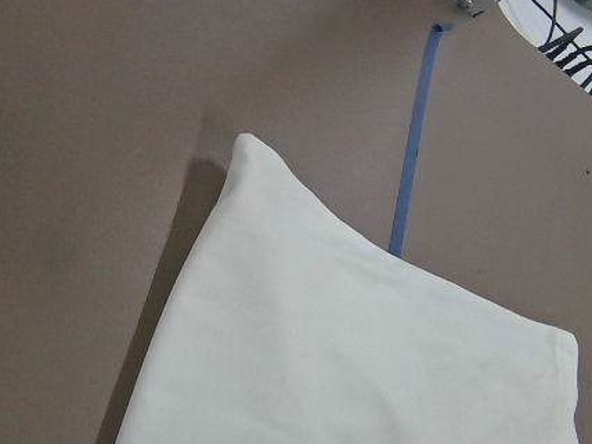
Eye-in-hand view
* **viewer distance to the spot at (278, 299):** 32.3 centimeters
* **the spot at (580, 262) z-depth:** 49.7 centimeters
* **distance from the spot at (266, 79) to the spot at (278, 299):** 12.2 centimeters
* **z offset the spot at (437, 217) from the spot at (320, 430):** 9.3 centimeters
* **the spot at (441, 42) range from camera:** 45.7 centimeters
* **camera depth of the spot at (266, 79):** 35.3 centimeters
* **the spot at (116, 299) observed depth:** 27.4 centimeters
